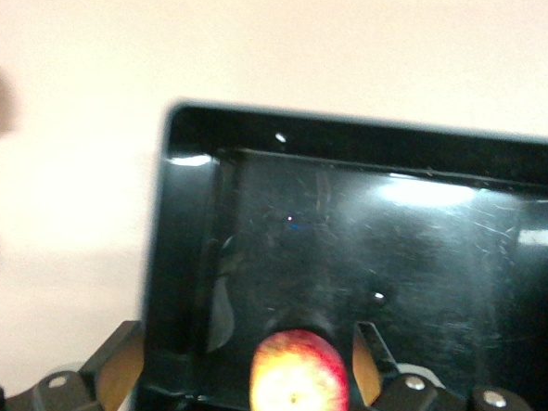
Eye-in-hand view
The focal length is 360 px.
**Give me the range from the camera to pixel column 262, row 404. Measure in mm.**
237 mm

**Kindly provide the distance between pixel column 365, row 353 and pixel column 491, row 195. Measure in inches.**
8.9 in

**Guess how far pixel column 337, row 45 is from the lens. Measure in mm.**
307 mm

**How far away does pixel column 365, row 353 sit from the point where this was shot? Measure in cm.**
13.1 cm

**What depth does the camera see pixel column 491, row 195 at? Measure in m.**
0.293 m

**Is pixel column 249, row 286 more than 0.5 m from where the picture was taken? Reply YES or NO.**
NO

